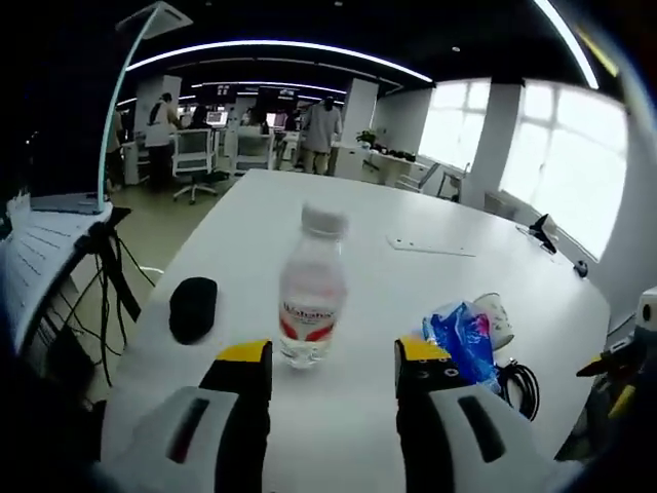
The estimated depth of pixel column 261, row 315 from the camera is 0.26 m.
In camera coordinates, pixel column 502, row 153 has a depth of 2.12 m.
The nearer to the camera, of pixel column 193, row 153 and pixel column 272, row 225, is pixel column 272, row 225.
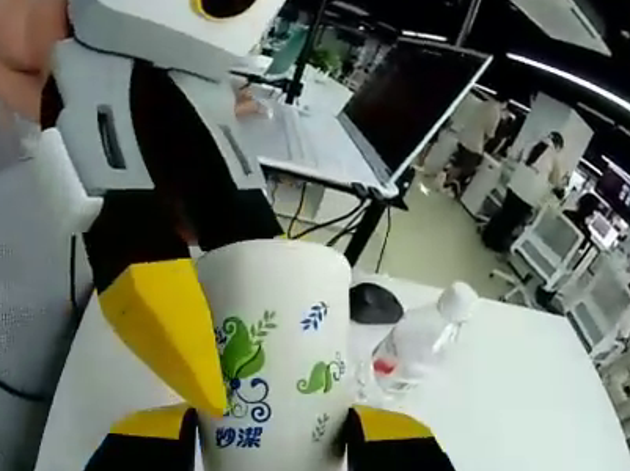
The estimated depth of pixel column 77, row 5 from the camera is 0.07 m.
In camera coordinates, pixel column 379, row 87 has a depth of 0.59 m.
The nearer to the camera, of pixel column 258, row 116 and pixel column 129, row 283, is pixel column 129, row 283.
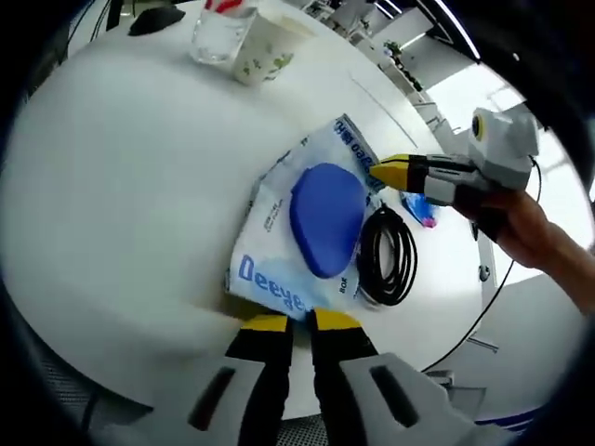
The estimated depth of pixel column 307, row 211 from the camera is 0.15 m.
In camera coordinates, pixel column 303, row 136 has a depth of 0.19 m.
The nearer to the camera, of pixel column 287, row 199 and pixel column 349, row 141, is pixel column 287, row 199.
